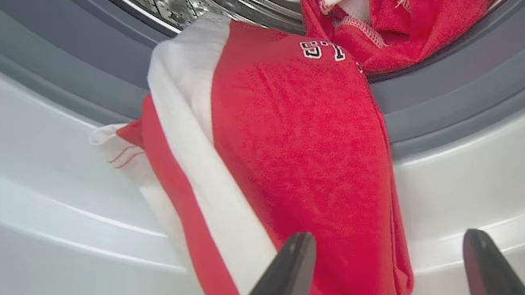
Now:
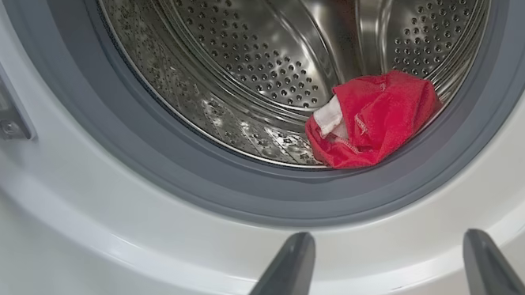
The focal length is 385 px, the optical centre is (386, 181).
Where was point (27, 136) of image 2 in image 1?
out of view
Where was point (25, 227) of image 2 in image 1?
out of view
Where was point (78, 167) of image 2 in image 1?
out of view
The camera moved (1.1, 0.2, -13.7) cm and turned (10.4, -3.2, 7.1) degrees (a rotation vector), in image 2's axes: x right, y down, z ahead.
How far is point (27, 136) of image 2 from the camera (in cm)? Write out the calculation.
In image 1: out of view, so can't triangulate
Depth by eye ≈ 25.5 cm
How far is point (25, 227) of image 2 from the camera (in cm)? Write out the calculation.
In image 1: out of view, so can't triangulate
Depth by eye ≈ 28.5 cm
